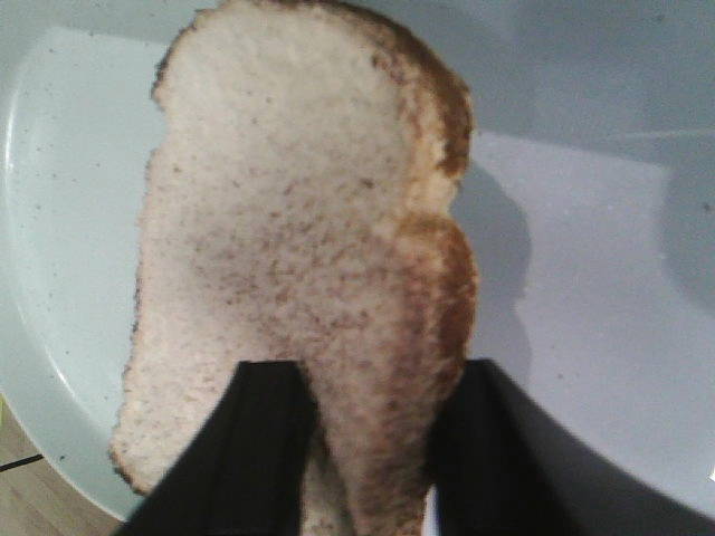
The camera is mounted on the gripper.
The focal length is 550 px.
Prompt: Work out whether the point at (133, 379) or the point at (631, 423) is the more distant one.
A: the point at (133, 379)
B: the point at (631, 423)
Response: A

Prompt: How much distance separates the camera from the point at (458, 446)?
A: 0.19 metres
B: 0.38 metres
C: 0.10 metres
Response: C

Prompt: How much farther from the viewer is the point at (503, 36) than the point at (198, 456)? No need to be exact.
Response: 0.03 metres

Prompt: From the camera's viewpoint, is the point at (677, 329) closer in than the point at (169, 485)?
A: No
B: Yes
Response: A

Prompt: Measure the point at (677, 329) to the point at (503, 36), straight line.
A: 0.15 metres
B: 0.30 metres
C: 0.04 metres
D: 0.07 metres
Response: D

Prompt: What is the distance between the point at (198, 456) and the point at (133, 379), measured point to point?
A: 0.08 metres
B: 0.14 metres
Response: A

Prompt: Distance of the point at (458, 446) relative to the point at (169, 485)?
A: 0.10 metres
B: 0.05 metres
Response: B

